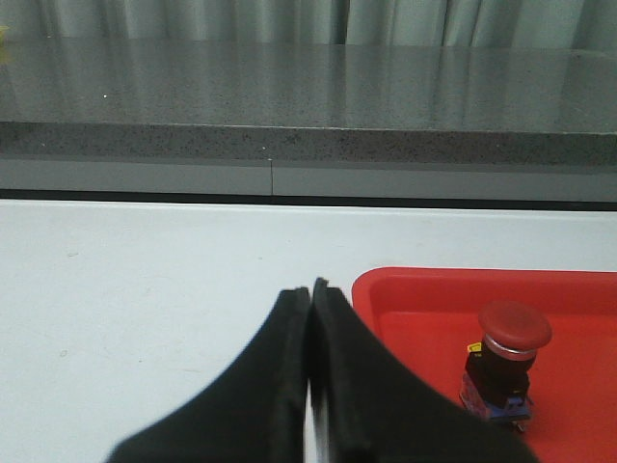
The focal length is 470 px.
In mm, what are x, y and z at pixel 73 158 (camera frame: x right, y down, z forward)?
(-275, -60, 556)

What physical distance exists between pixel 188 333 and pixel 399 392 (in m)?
0.32

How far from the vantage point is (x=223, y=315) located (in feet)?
1.27

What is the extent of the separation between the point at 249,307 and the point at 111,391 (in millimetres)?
121

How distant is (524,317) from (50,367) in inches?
12.39

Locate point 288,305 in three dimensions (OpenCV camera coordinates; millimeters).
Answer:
(-5, 22, 109)

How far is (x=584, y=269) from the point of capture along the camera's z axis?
45.4 cm

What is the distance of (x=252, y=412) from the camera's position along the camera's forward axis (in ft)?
0.21

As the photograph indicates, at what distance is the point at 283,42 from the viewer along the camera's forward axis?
1.07m

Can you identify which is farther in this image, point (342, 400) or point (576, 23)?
point (576, 23)

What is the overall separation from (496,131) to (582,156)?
0.10m

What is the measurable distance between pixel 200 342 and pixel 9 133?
358 millimetres

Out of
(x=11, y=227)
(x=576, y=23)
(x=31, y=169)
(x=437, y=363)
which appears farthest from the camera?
(x=576, y=23)

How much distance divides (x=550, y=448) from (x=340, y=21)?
945mm

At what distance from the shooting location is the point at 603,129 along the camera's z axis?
0.52 meters

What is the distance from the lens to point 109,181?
572mm

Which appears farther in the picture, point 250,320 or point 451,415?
point 250,320

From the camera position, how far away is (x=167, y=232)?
0.51 metres

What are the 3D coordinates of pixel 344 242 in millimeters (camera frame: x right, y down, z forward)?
(37, 34, 494)

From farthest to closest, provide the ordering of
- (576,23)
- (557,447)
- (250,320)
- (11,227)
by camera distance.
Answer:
(576,23) → (11,227) → (250,320) → (557,447)

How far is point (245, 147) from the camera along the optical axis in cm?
53.3

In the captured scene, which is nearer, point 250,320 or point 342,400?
point 342,400

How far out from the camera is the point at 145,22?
1.08m
